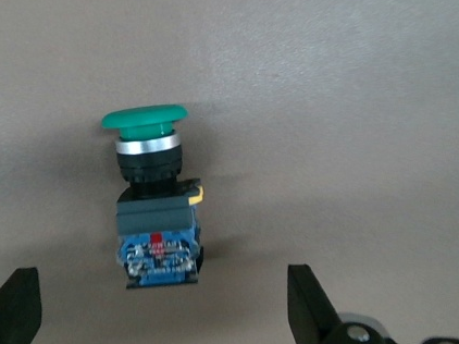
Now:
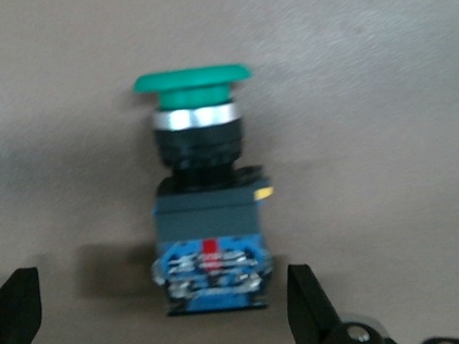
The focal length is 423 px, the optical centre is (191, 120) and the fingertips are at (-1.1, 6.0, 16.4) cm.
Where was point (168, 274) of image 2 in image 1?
[126, 258]
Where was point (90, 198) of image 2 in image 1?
[73, 202]
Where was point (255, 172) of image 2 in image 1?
[192, 183]
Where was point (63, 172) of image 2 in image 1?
[52, 183]
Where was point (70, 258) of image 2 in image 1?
[56, 248]
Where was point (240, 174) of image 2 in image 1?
[180, 185]
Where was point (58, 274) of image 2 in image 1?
[47, 260]
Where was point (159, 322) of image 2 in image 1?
[121, 292]
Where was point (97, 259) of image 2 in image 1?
[76, 247]
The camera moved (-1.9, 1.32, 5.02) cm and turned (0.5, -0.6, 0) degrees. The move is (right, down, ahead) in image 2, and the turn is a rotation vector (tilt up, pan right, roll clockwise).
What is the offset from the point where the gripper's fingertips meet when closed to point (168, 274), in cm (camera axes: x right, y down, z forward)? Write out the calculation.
Same point in image 1: (126, 258)
Lens distortion: small
Without the rotation = (126, 258) rotated by (-0.5, 0.6, 0) degrees = (130, 262)
Shift in x = 130 - 168 = -38 px
Pixels from centre = 130 - 191 = -61 px
Depth = (focal length * move right - pixels from centre * move ahead) / shift = (423 * (-1.9) - (-61) * 5.02) / (-38) = (-803.7 - (-306.22)) / (-38) = -497.48 / (-38) = 13.1 cm
Right of the camera = (x - centre x) * depth / focal length = (168 - 191) * 13.1 / 423 = -0.7 cm
Down from the camera = (y - centre y) * depth / focal length = (274 - 120) * 13.1 / 423 = 4.8 cm
From the fingertips = (right, down, depth) - fingertips = (-0.7, 4.8, 13.1) - (-1.1, 6.0, 16.4) = (0.4, -1.2, -3.3) cm
Between the fingers? maybe
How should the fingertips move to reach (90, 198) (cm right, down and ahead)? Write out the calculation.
Same point in image 1: (73, 202)
Lens distortion: small, but there's too little parallax to triangulate reliably
Estimated depth: about 16.1 cm
Right of the camera = (x - centre x) * depth / focal length = (90 - 191) * 16.1 / 423 = -3.8 cm
Down from the camera = (y - centre y) * depth / focal length = (198 - 120) * 16.1 / 423 = 3.0 cm
From the fingertips = (right, down, depth) - fingertips = (-3.8, 3.0, 16.1) - (-1.1, 6.0, 16.4) = (-2.7, -3.0, -0.3) cm
Between the fingers? no
